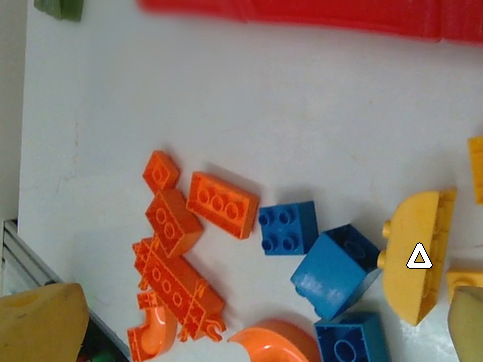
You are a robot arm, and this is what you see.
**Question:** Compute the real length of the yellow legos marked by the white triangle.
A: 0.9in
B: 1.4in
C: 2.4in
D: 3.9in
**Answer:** C: 2.4in

